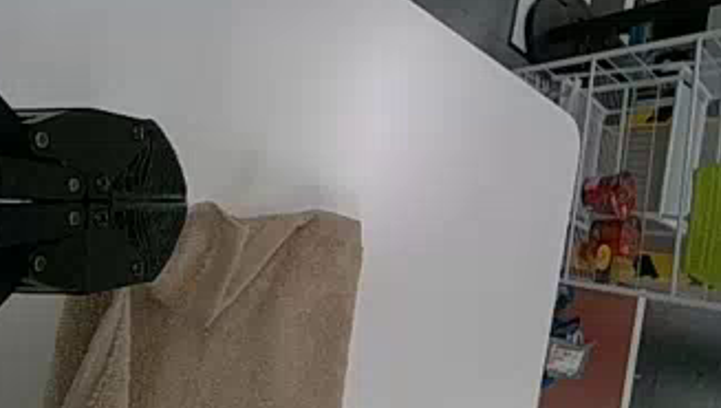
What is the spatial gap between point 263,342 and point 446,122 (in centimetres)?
24.1

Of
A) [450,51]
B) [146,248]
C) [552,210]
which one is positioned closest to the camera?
[146,248]

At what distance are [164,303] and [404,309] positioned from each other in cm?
19.9

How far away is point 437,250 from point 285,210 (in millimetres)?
157

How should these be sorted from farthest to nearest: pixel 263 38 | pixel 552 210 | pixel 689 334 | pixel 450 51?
pixel 689 334, pixel 552 210, pixel 450 51, pixel 263 38

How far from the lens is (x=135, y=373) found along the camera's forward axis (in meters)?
0.26

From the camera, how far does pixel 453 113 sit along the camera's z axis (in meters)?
0.43

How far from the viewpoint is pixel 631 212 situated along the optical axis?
1407 millimetres

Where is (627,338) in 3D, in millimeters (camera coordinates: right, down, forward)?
(1434, 725, 2602)

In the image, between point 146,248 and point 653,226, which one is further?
point 653,226

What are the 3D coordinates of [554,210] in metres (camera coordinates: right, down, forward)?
(0.214, 0.007, 0.535)

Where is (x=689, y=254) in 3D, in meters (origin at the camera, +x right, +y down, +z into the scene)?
(0.834, 0.129, 1.230)

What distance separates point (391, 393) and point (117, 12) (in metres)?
0.34

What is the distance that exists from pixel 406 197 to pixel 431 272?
7.2cm

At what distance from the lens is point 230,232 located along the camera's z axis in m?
0.28

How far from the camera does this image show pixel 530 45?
1.91m

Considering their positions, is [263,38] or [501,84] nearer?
[263,38]

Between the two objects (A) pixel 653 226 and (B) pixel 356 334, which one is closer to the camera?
(B) pixel 356 334

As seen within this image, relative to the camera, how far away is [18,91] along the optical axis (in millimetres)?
228

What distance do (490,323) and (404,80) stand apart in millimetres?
249

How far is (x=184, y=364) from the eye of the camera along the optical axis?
0.927 feet

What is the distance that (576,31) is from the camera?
6.197 ft

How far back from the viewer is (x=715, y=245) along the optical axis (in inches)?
46.57
